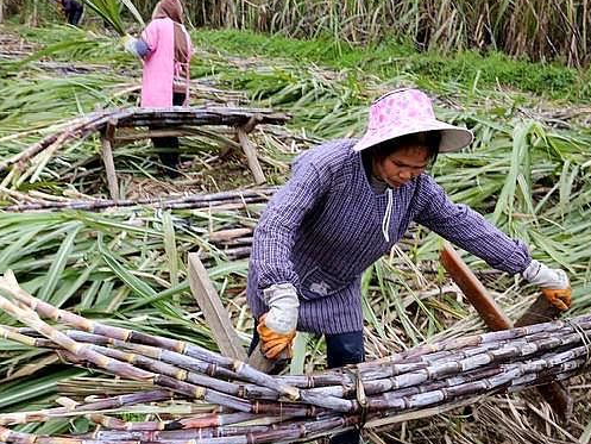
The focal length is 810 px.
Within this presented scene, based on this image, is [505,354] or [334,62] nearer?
[505,354]

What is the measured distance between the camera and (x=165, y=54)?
11.7 ft

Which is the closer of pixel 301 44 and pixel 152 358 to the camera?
pixel 152 358

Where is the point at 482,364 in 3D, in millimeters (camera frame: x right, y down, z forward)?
(321, 245, 1392)

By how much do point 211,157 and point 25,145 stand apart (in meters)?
0.78

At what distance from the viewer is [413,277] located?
221 cm

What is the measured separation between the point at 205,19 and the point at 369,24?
3.00 m

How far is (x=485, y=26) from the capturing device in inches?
216

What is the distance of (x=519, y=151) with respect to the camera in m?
2.59

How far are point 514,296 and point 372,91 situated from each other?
2.27 metres

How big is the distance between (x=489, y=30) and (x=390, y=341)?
4.02m

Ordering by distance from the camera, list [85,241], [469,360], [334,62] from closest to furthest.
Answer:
[469,360]
[85,241]
[334,62]

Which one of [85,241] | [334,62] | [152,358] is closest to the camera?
[152,358]

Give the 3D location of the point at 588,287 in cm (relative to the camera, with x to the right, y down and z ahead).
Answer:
(74, 17, 205)

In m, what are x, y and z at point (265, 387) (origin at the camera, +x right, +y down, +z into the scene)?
(-0.04, 0.24, 1.19)

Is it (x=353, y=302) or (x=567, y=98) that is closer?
(x=353, y=302)

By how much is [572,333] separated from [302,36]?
564 cm

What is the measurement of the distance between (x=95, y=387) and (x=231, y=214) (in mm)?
1222

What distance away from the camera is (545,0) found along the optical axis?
5005 mm

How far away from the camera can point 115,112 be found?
2996 mm

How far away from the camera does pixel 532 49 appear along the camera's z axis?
5.35 metres

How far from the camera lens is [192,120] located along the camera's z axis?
3167mm

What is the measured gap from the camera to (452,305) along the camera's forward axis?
6.88ft
